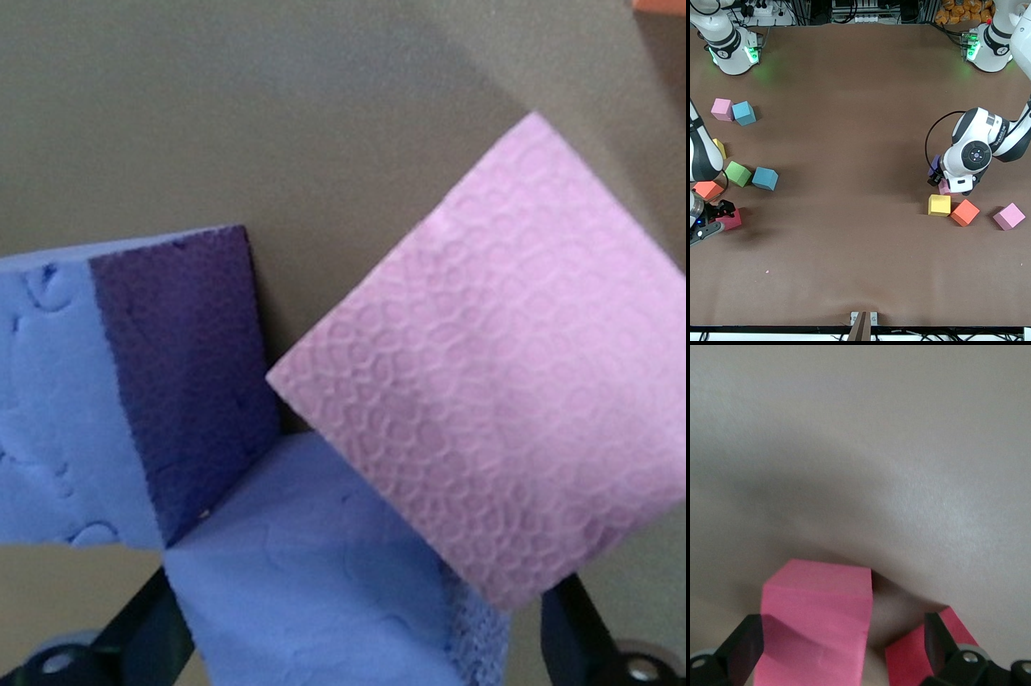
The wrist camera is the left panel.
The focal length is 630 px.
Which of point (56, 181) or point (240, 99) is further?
point (56, 181)

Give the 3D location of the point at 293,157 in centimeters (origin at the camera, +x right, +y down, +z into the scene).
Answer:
(-1.2, -4.6, 15.9)

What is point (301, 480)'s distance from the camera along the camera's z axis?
0.149m

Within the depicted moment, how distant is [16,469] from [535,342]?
0.109 metres

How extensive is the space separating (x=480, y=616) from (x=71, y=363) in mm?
100

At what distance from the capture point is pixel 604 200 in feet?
0.269

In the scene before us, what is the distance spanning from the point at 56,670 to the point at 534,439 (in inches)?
3.45

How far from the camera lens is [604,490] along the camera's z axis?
0.093m

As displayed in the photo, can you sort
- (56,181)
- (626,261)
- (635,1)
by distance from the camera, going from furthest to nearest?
(56,181) > (635,1) > (626,261)

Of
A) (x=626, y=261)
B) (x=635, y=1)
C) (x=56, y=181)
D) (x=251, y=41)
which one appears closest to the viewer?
(x=626, y=261)

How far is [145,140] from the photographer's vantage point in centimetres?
17.1

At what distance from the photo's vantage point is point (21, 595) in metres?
0.238

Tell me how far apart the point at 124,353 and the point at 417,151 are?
0.080m

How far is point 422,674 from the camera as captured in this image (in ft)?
0.389

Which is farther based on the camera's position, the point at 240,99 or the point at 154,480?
the point at 240,99

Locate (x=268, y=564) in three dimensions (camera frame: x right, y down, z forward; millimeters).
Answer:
(-14, 43, 123)

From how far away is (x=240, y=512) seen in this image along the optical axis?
141 millimetres

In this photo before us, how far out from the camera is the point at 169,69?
16.3 centimetres

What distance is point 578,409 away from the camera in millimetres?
91

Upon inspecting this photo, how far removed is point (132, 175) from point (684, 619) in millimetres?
192

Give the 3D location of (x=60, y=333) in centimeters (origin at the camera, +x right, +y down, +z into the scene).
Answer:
(-5.2, -0.2, 12.2)

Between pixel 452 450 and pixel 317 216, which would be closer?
pixel 452 450

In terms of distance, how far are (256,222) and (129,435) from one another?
2.69 inches
